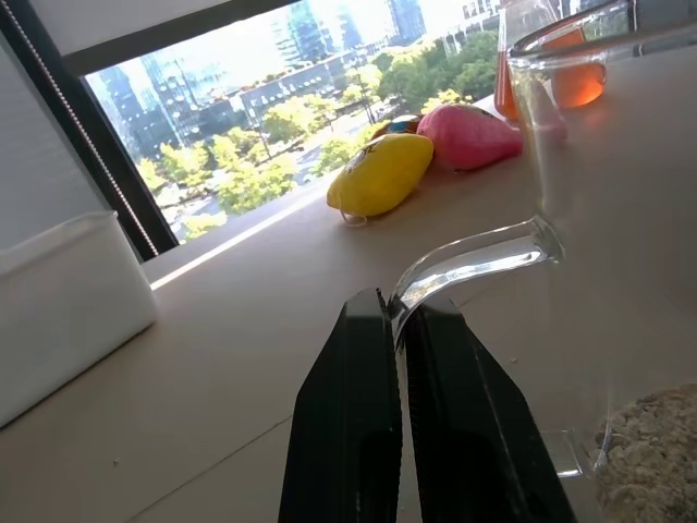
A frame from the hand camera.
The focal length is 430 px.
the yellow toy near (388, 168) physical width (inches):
2.3
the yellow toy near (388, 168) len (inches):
3.9
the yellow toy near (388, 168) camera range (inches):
14.7
